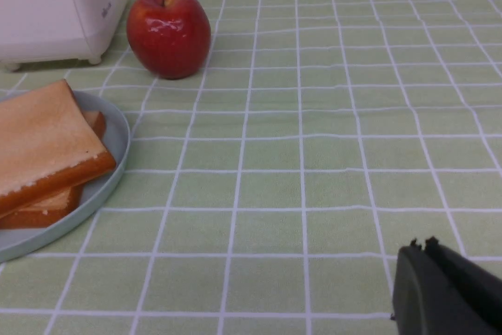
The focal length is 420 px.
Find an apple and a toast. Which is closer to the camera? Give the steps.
Apple: pixel (169, 31), depth ≈ 37.6 cm
Toast: pixel (29, 150), depth ≈ 29.6 cm
Comparison: 29.6 < 37.6
Closer: toast
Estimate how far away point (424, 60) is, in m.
0.423
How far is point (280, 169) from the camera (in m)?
0.320
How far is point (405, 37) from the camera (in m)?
0.460
